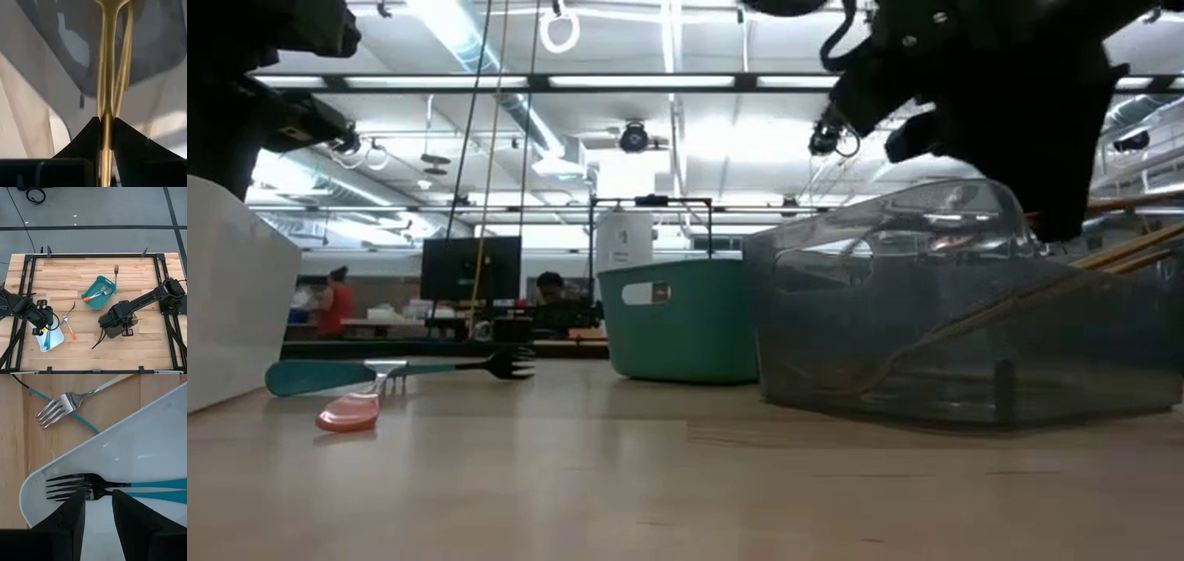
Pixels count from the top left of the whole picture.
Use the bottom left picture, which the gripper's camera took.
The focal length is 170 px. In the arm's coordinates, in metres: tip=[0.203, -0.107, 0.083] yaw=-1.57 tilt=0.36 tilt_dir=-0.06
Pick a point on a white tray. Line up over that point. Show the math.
White tray: at (167, 442)
Where the gripper would land: (92, 486)
Offset right in the picture ~ 0.092 m
Offset up in the picture ~ 0.053 m
Picture right, in the arm's axes = (cos(yaw), sin(yaw)) = (cos(-1.57), sin(-1.57)) = (0.001, -1.000)
Picture up, in the arm's axes = (-sin(yaw), cos(yaw)) = (1.000, 0.001)
Move = offset right * picture right + offset up * picture up = 0.092 * (0.001, -1.000) + 0.053 * (1.000, 0.001) = (0.053, -0.092) m
Goal = tip + move = (0.203, -0.107) + (0.053, -0.092) = (0.256, -0.199) m
Distance to move = sqrt(0.053**2 + (-0.092)**2) = 0.106 m
Lined up before moving (within 0.02 m)? 0.106 >= 0.02, so no
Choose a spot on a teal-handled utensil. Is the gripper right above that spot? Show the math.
Teal-handled utensil: at (74, 414)
Where the gripper would land: (92, 486)
Offset right in the picture ~ -0.021 m
Offset up in the picture ~ 0.084 m
Picture right, in the arm's axes = (cos(yaw), sin(yaw)) = (cos(-1.57), sin(-1.57)) = (0.001, -1.000)
Picture up, in the arm's axes = (-sin(yaw), cos(yaw)) = (1.000, 0.001)
Move = offset right * picture right + offset up * picture up = -0.021 * (0.001, -1.000) + 0.084 * (1.000, 0.001) = (0.084, 0.021) m
Goal = tip + move = (0.203, -0.107) + (0.084, 0.021) = (0.287, -0.086) m
Distance to move = sqrt(0.084**2 + 0.021**2) = 0.087 m
Lined up (within 0.02 m)? 0.087 >= 0.02, so no
